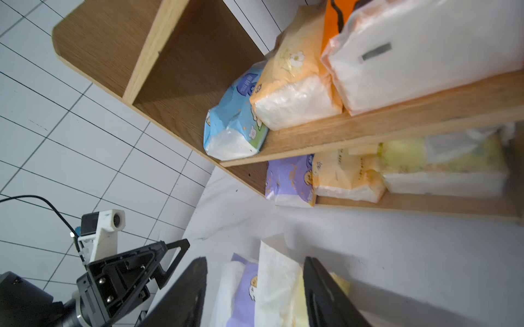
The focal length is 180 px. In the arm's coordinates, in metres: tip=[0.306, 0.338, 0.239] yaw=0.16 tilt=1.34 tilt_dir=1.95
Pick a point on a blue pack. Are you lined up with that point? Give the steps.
Blue pack: at (235, 132)
Going straight down, the gripper lands at: (386, 320)
Offset right in the image ≈ -0.038 m
Offset up in the image ≈ 0.148 m
Image right, in the arm's axes = (cos(yaw), sin(yaw)) = (cos(0.16), sin(0.16)) = (0.987, 0.159)
Image up, in the arm's axes = (-sin(yaw), cos(yaw)) = (-0.159, 0.987)
Move = offset right * image right + offset up * image up = -0.038 * (0.987, 0.159) + 0.148 * (-0.159, 0.987) = (-0.061, 0.140) m
Target = tip + move = (0.306, 0.338) + (-0.061, 0.140) = (0.245, 0.478) m
Length of the move = sqrt((-0.061)^2 + 0.140^2) = 0.153 m
Lined up (within 0.02 m)? 0.153 >= 0.02, so no
